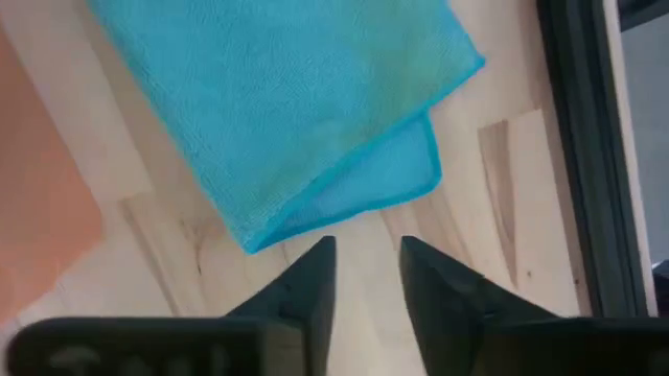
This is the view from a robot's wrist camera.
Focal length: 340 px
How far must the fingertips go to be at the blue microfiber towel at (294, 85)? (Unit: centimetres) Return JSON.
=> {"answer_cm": 9.8}
